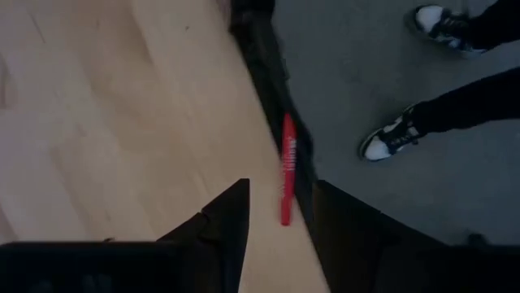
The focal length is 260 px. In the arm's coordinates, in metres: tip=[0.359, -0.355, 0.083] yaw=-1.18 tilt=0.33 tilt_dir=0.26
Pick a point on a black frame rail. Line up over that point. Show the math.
Black frame rail: pixel (268, 73)
Spot straight below the gripper: (270, 172)
Offset right in the image ≈ -0.002 m
Offset up in the image ≈ 0.071 m
Image right, in the arm's axes = (cos(yaw), sin(yaw)) = (cos(-1.18), sin(-1.18)) = (0.381, -0.925)
Image up, in the arm's axes = (-sin(yaw), cos(yaw)) = (0.925, 0.381)
Move = offset right × image right + offset up × image up = -0.002 × (0.381, -0.925) + 0.071 × (0.925, 0.381) = (0.065, 0.029) m
Goal = tip + move = (0.359, -0.355) + (0.065, 0.029) = (0.424, -0.326) m
Length of the move = √(0.065² + 0.029²) = 0.071 m
Lined up before moving (within 0.02 m)? 0.071 ≥ 0.02, so no
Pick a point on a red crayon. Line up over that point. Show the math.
Red crayon: pixel (286, 166)
Spot straight below the gripper: (270, 172)
Offset right in the image ≈ 0.012 m
Offset up in the image ≈ 0.005 m
Image right, in the arm's axes = (cos(yaw), sin(yaw)) = (cos(-1.18), sin(-1.18)) = (0.381, -0.925)
Image up, in the arm's axes = (-sin(yaw), cos(yaw)) = (0.925, 0.381)
Move = offset right × image right + offset up × image up = 0.012 × (0.381, -0.925) + 0.005 × (0.925, 0.381) = (0.009, -0.009) m
Goal = tip + move = (0.359, -0.355) + (0.009, -0.009) = (0.368, -0.364) m
Length of the move = √(0.009² + (-0.009)²) = 0.013 m
Lined up before moving (within 0.02 m)? 0.013 < 0.02, so yes
